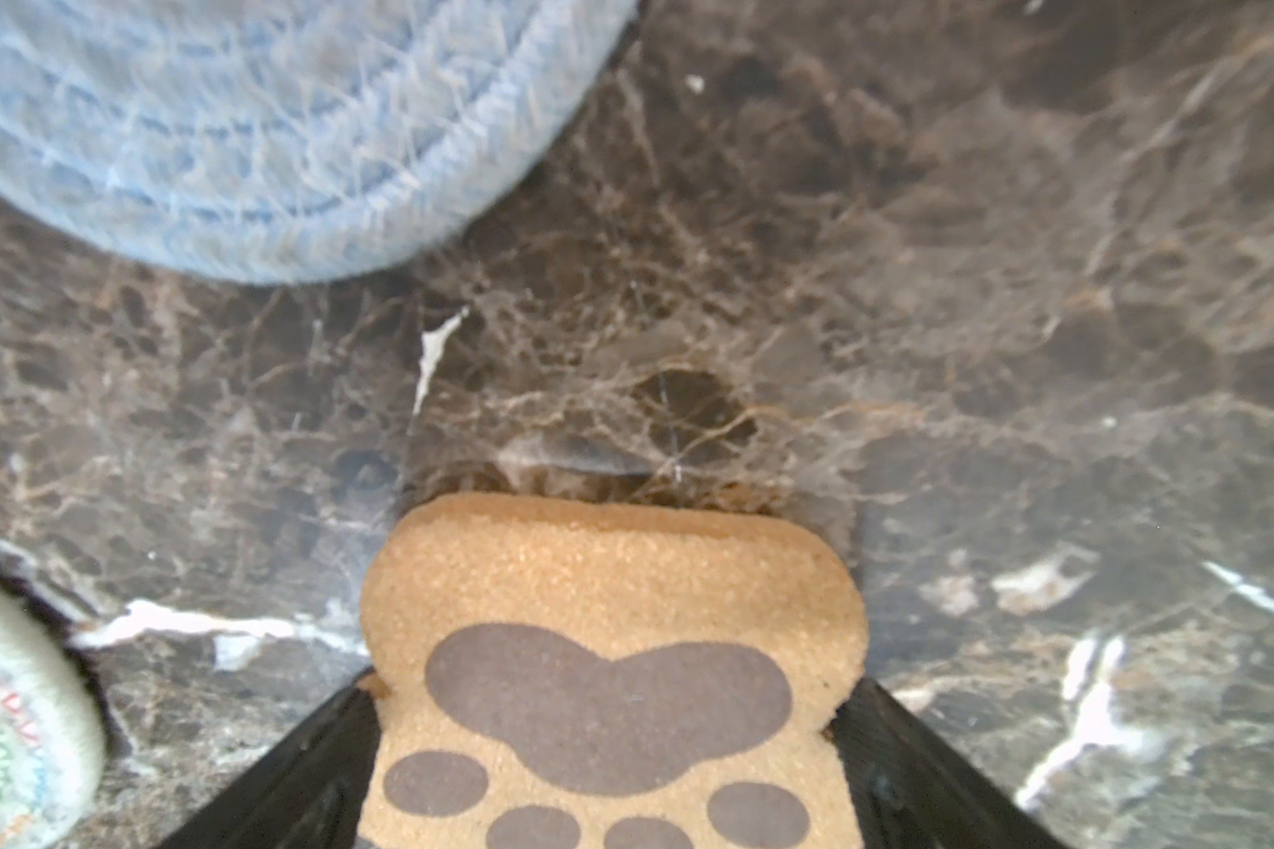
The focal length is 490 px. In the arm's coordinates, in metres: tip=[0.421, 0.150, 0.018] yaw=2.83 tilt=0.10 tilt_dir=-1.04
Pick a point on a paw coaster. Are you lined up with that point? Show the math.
Paw coaster: pixel (619, 659)
Spot straight below the gripper: (601, 710)
Error right in the picture ≈ 0.003 m
Error up in the picture ≈ 0.016 m
Picture right, in the arm's axes = (cos(yaw), sin(yaw)) = (cos(2.83), sin(2.83)) = (-0.952, 0.307)
Picture up, in the arm's axes = (-sin(yaw), cos(yaw)) = (-0.307, -0.952)
Move = error right × picture right + error up × picture up = 0.003 × (-0.952, 0.307) + 0.016 × (-0.307, -0.952) = (-0.008, -0.014) m
Target = tip + move = (0.421, 0.150) + (-0.008, -0.014) = (0.413, 0.136) m
Length of the move = √((-0.008)² + (-0.014)²) = 0.016 m
Lined up (within 0.02 m)? 0.016 < 0.02, so yes
